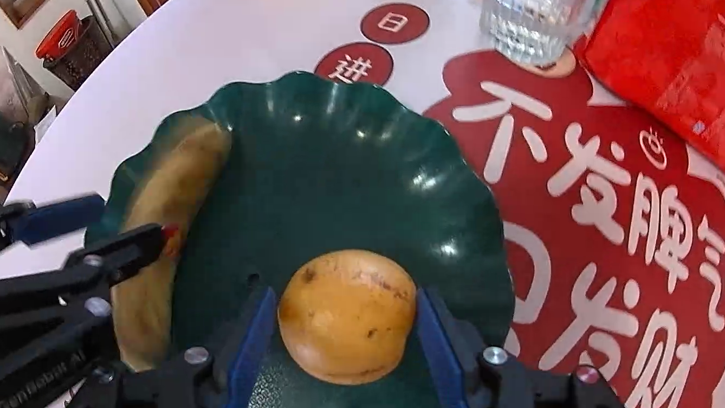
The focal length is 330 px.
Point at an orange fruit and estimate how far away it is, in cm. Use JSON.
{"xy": [349, 314], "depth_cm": 10.4}
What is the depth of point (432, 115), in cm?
20.2
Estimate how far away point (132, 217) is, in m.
0.149
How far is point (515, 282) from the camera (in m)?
0.156
